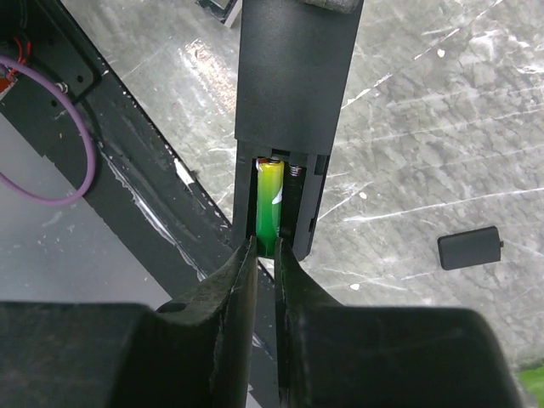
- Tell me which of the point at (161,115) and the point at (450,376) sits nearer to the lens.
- the point at (450,376)
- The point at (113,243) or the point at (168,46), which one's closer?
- the point at (168,46)
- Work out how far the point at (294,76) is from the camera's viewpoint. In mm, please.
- around 113mm
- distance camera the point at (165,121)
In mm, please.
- around 333mm
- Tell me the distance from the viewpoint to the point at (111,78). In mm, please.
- around 324mm
